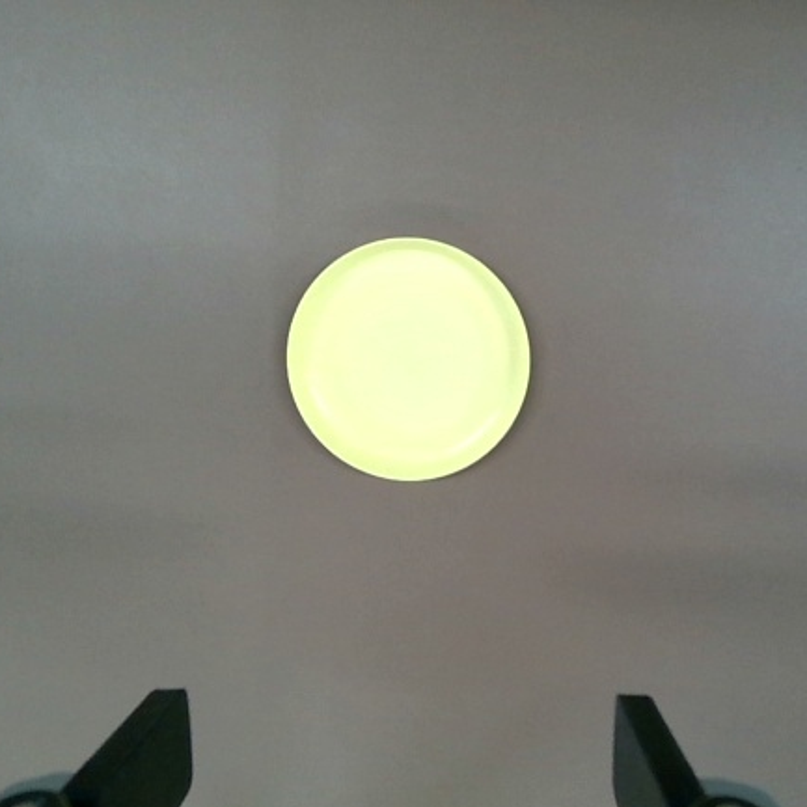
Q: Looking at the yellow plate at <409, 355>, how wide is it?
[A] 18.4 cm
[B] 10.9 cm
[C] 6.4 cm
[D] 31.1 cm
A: A
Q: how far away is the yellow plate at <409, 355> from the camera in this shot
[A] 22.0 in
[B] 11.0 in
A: A
